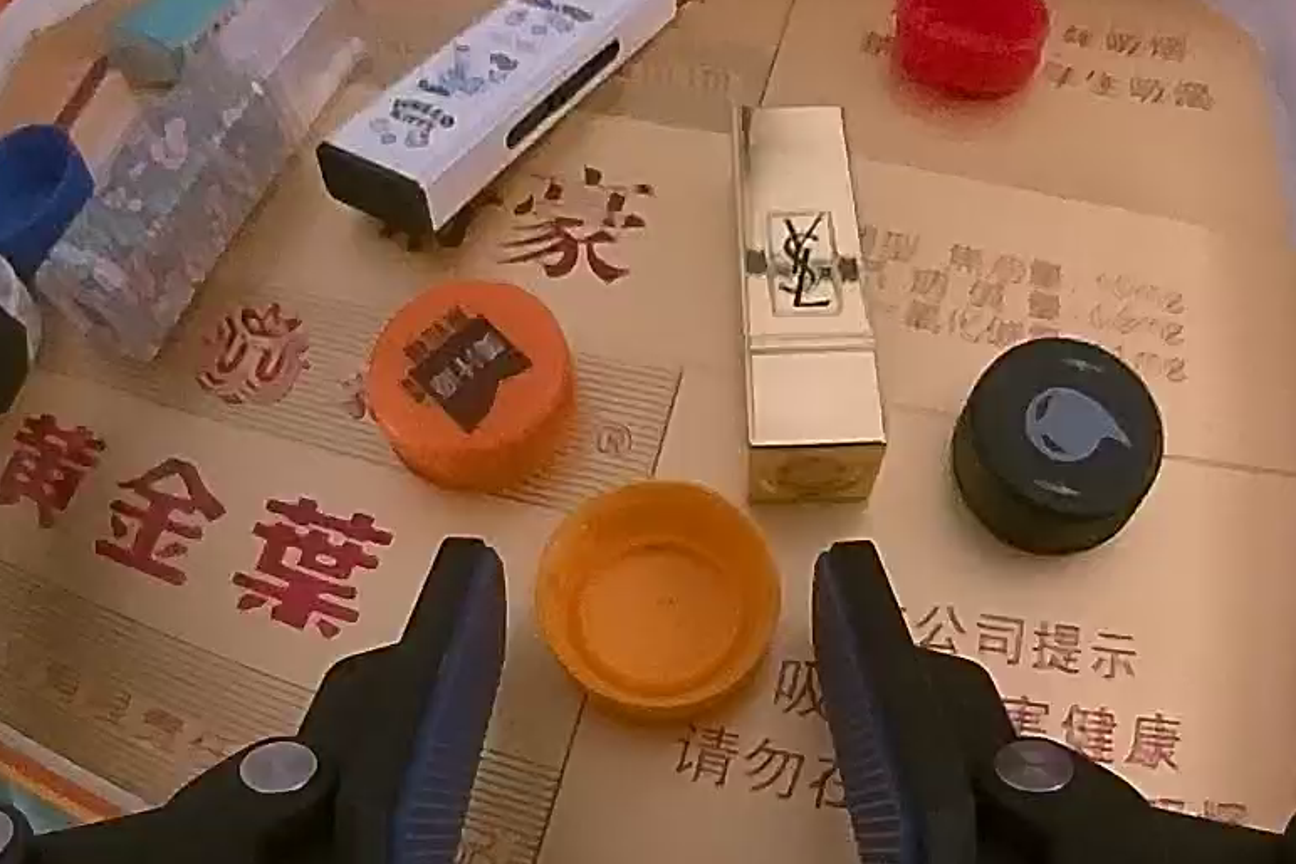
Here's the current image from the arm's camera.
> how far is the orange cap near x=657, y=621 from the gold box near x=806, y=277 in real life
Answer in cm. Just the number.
5.1
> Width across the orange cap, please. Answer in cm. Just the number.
3.1
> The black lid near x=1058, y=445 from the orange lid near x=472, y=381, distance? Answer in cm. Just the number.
8.1
